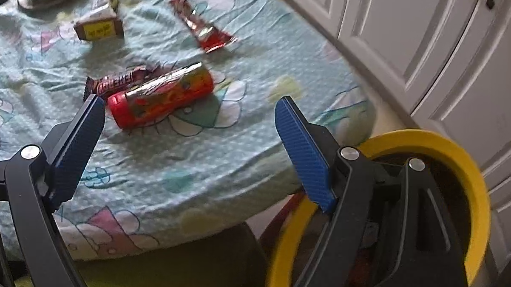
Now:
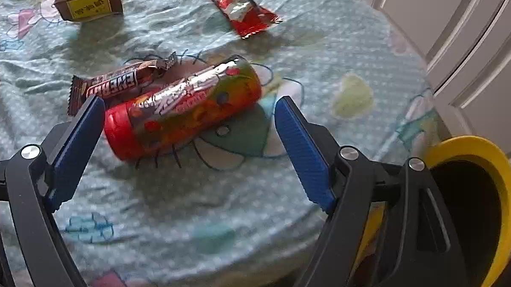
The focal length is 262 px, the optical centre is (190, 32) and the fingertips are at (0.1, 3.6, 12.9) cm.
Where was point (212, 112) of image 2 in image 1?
[179, 94]
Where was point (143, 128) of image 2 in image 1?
[134, 103]
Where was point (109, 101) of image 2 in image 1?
[112, 92]
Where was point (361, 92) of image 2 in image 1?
[292, 87]
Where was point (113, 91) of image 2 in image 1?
[116, 85]
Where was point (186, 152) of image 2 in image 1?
[163, 124]
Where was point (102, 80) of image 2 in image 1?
[108, 78]
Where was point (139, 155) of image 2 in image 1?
[131, 124]
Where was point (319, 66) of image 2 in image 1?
[261, 70]
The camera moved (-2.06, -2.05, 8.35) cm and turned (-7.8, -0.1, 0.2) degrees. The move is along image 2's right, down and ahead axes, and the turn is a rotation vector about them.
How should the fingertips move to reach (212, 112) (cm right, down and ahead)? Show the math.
Match in image 1: (179, 94)
Lens distortion: small
With the camera's turn undone = (179, 94) rotated by (7.8, 0.1, -0.2) degrees = (180, 57)
Disparity in y = 57 - 112 = -55 px
Pixels from centre = 57 - 32 = 25 px
Depth = (focal length · move down - pixels from centre · move ahead) / disparity = (262 · (-2.05) - 25 · 8.35) / (-55) = (-537.1 - 208.75) / (-55) = -745.85 / (-55) = 13.6 cm
Right of the camera ≈ 1.2 cm
Down from the camera ≈ 4.3 cm
From the fingertips = (right, down, depth) - fingertips = (1.2, 4.3, 13.6) - (0.1, 3.6, 12.9) = (1.1, 0.7, 0.7) cm
Between the fingers? yes
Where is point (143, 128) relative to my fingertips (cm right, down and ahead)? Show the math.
Match in image 1: (134, 103)
Lens distortion: small
With the camera's turn undone = (134, 103) rotated by (7.8, 0.1, -0.2) degrees = (136, 66)
Disparity in y = 66 - 128 = -62 px
Pixels from centre = 66 - 32 = 34 px
Depth = (focal length · move down - pixels from centre · move ahead) / disparity = (262 · (-2.05) - 34 · 8.35) / (-62) = (-537.1 - 283.9) / (-62) = -821 / (-62) = 13.2 cm
Right of the camera ≈ -2.5 cm
Down from the camera ≈ 5.2 cm
From the fingertips = (right, down, depth) - fingertips = (-2.5, 5.2, 13.2) - (0.1, 3.6, 12.9) = (-2.6, 1.6, 0.3) cm
Between the fingers? maybe
